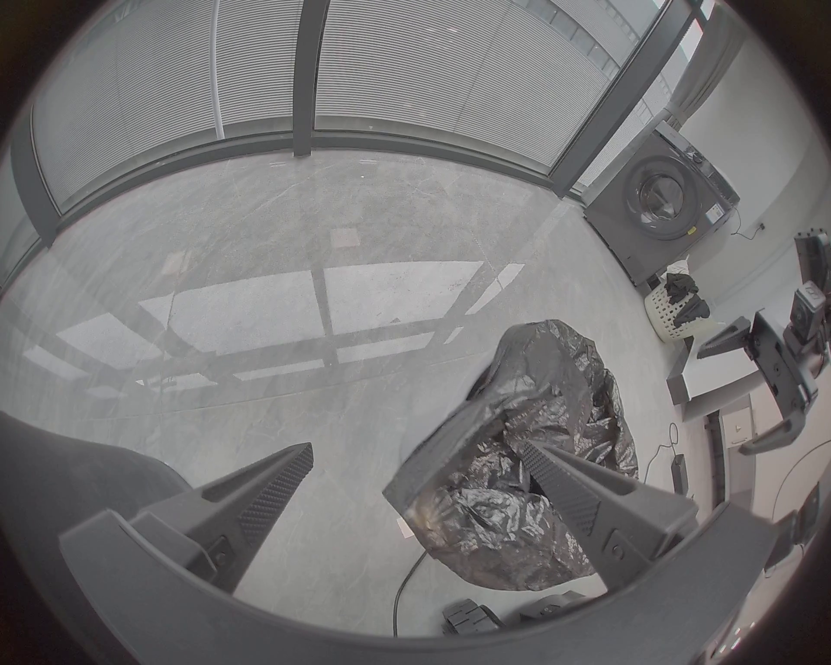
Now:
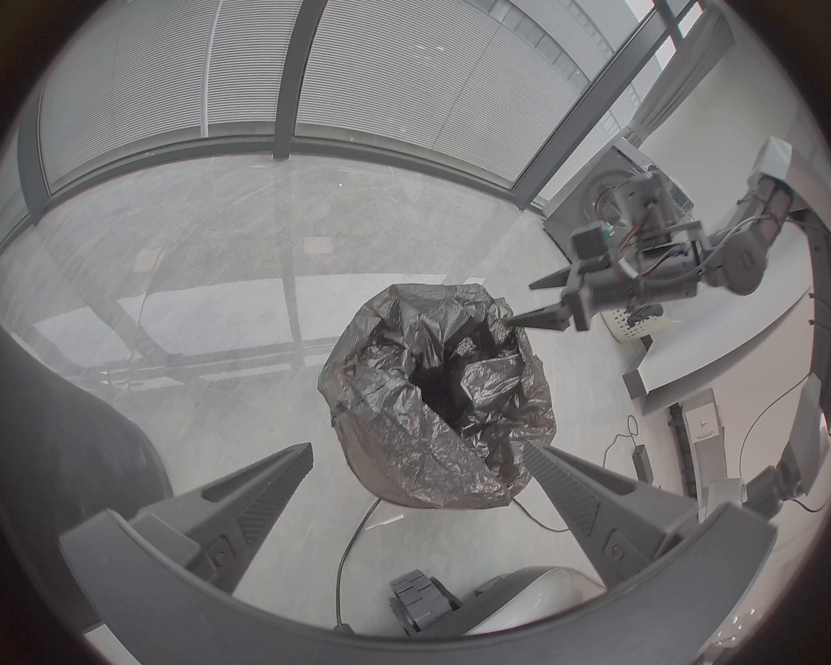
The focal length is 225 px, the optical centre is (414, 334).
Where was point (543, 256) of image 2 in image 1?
[584, 245]
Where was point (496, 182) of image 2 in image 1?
[531, 168]
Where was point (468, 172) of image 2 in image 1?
[502, 159]
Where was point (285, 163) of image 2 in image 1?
[308, 161]
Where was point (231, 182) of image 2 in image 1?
[250, 185]
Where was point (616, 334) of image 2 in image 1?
[660, 334]
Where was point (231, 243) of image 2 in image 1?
[256, 257]
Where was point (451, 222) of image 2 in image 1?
[492, 216]
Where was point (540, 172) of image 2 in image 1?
[578, 157]
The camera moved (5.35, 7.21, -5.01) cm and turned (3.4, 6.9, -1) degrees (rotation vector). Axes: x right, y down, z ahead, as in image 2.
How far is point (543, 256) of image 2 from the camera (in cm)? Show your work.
Match in image 1: (584, 245)
Lens distortion: too large to triangulate
Depth by eye: about 110.9 cm
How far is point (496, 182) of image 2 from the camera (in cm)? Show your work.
Match in image 1: (531, 168)
Lens distortion: too large to triangulate
Depth by eye: about 129.4 cm
